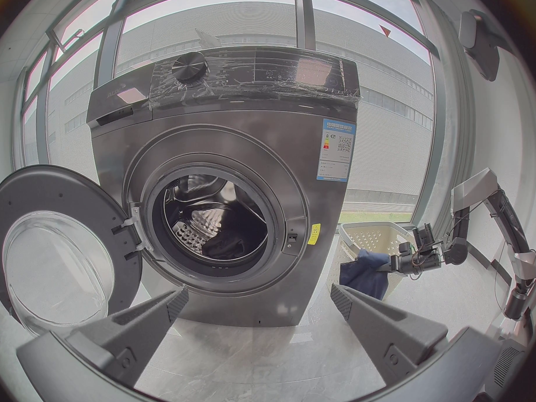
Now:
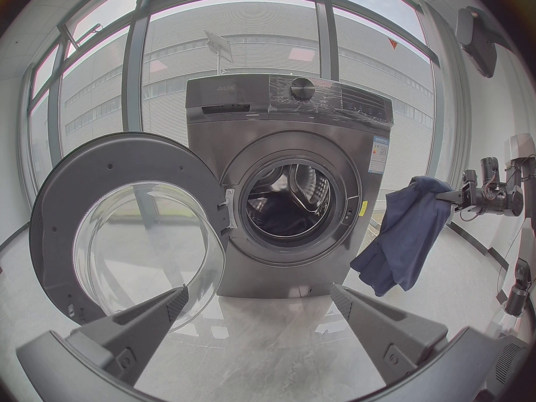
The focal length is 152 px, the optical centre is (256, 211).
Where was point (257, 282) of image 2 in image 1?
[194, 307]
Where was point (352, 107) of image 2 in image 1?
[275, 75]
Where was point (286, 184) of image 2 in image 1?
[234, 193]
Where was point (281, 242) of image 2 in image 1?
[214, 267]
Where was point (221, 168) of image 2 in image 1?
[122, 184]
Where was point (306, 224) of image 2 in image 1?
[245, 247]
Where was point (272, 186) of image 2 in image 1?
[221, 195]
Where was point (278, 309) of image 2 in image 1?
[222, 337]
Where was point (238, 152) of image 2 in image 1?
[132, 165]
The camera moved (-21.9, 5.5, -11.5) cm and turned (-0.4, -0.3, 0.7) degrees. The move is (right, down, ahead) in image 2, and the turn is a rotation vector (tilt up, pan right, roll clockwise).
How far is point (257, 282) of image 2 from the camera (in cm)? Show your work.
Same point in image 1: (194, 307)
Lens distortion: too large to triangulate
Depth by eye ≈ 58.5 cm
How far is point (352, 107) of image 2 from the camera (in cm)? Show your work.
Same point in image 1: (275, 75)
Lens distortion: too large to triangulate
Depth by eye ≈ 30.3 cm
